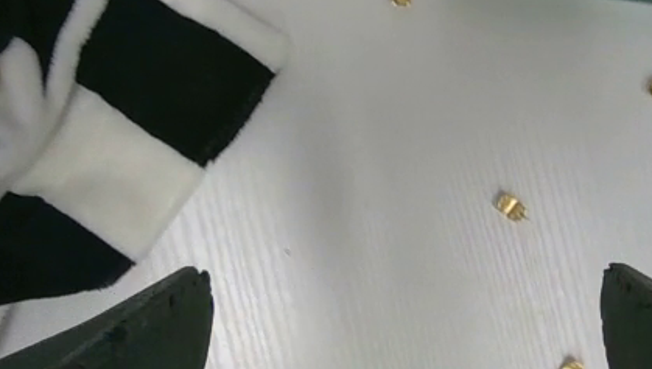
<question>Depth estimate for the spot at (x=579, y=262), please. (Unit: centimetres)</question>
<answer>32.2</answer>
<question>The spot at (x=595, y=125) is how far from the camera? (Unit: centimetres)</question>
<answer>31.8</answer>
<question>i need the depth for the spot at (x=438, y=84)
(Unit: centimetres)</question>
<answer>31.9</answer>
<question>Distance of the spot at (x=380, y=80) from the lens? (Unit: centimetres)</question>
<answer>32.0</answer>
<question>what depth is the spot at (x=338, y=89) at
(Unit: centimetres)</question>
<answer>32.1</answer>
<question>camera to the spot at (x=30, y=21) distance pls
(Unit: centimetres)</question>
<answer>29.8</answer>
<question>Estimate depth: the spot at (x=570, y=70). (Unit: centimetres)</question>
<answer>31.7</answer>
